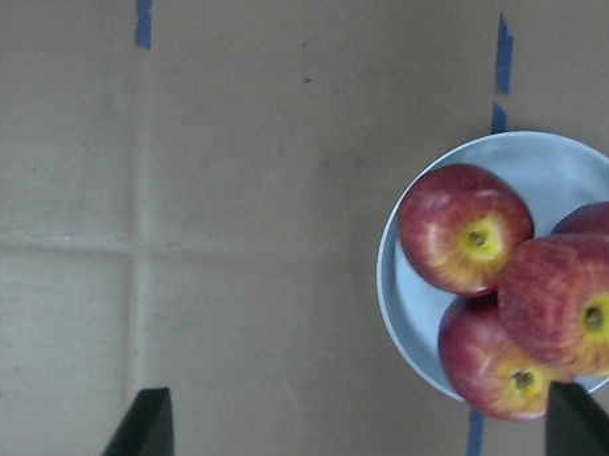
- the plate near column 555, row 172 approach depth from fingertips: 242 millimeters
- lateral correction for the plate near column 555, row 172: right
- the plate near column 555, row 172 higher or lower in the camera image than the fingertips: higher
